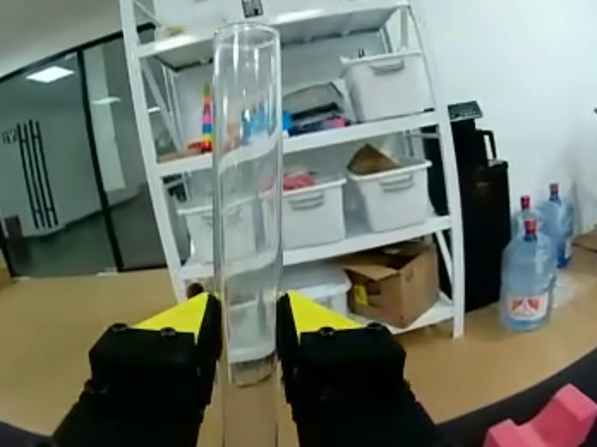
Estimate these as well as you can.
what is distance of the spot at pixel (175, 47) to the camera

1212 millimeters

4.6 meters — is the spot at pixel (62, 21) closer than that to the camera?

Yes

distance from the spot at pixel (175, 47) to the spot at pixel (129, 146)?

2099 millimeters

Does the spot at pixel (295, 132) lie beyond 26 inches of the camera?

Yes

